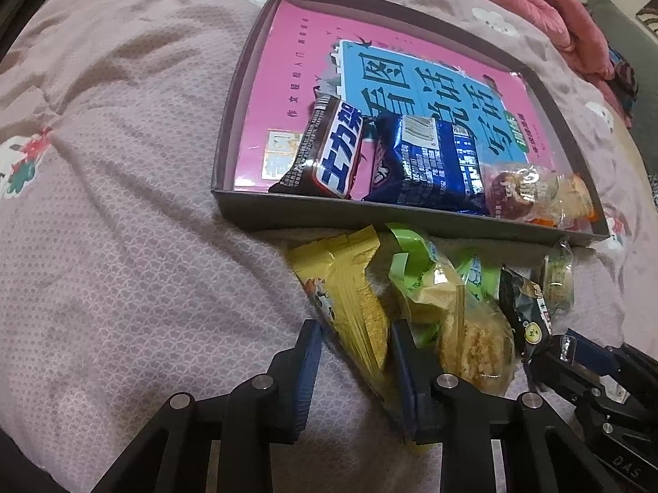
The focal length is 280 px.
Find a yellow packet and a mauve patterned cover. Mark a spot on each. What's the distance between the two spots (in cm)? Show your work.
Yellow packet: at (330, 268), depth ≈ 10.9 cm
Mauve patterned cover: at (132, 297), depth ≈ 8.5 cm
Gap in the image plane ≈ 8.0 cm
Depth gap = 10.9 - 8.5 = 2.4 cm
Distance = √(gap in the image plane² + depth gap²) = √(8.0² + 2.4²) = 8.4 cm
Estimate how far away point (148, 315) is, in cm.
8.6
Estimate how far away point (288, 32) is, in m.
0.16
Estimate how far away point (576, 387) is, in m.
0.11
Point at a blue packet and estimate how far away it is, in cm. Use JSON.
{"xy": [426, 159], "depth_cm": 12.8}
